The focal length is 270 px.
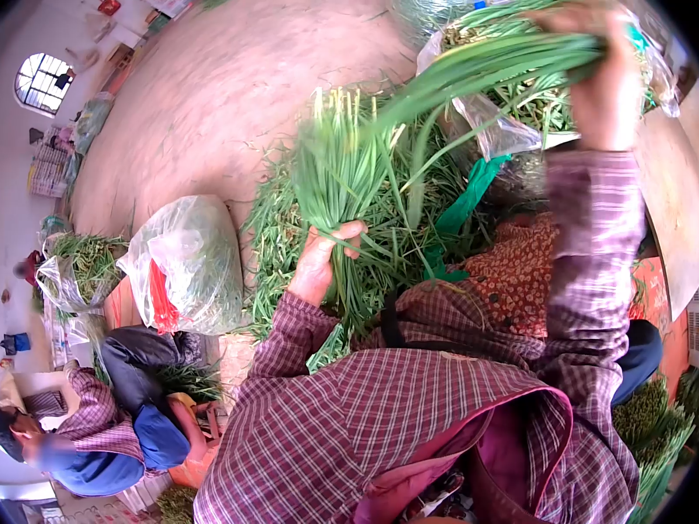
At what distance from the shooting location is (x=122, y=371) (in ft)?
2.002

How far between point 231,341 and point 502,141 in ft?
3.552

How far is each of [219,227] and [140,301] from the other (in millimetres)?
398

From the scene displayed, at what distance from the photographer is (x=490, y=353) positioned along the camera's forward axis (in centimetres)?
34.6

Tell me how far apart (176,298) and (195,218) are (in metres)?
0.268

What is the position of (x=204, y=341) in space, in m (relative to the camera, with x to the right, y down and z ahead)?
(-0.633, 0.351, 1.019)

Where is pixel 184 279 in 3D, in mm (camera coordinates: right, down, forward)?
(-451, 49, 637)

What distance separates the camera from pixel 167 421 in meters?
0.632

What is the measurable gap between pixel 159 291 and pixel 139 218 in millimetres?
1134

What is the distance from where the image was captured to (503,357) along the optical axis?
33.8 cm

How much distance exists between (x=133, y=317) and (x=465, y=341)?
3.996 feet

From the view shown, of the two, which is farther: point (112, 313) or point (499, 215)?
point (112, 313)

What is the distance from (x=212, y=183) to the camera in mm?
1145

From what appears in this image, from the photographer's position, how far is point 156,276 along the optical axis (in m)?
0.711

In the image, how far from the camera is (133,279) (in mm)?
736

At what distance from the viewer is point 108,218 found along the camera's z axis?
5.395 feet

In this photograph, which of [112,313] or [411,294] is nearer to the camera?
[411,294]

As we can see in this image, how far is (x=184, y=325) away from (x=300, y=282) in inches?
24.05

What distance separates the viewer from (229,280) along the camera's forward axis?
0.835 meters

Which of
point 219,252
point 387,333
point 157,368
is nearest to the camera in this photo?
point 387,333

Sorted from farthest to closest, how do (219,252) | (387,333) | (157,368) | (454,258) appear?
1. (157,368)
2. (219,252)
3. (454,258)
4. (387,333)

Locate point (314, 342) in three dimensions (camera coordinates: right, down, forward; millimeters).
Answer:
(-56, 130, 418)
